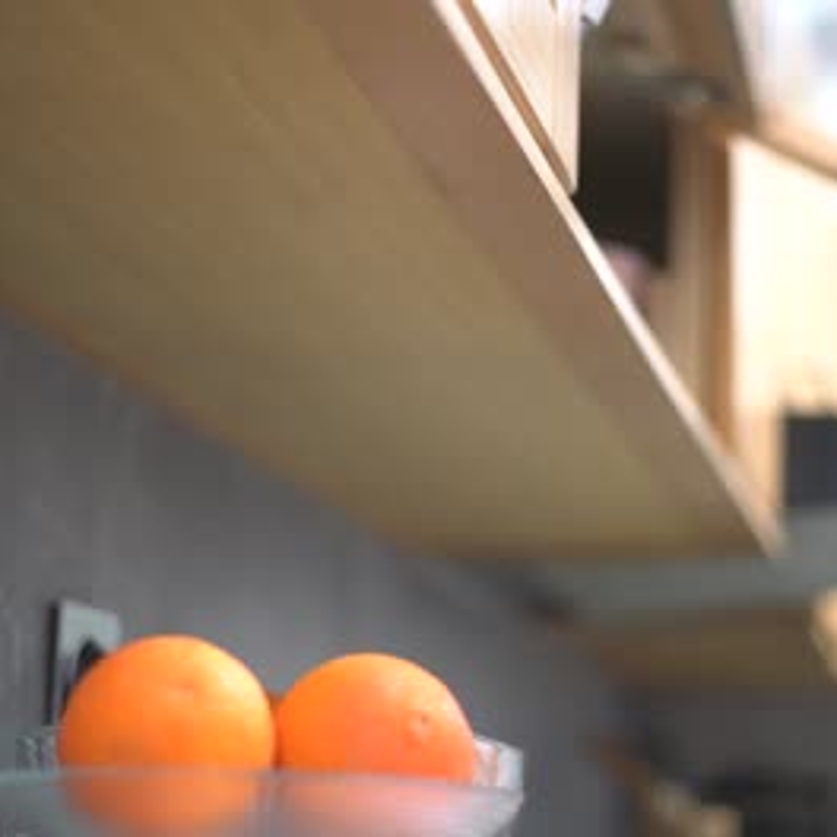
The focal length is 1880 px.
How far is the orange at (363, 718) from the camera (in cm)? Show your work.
Edges: (272, 713), (471, 727)
Real span ≈ 7.5 cm
Span in pixels = √((471 - 272)² + (727 - 713)²) = 199 px
Distance from the camera = focal length × real span / span in pixels = 1880 × 7.5 / 199 = 70.9 cm
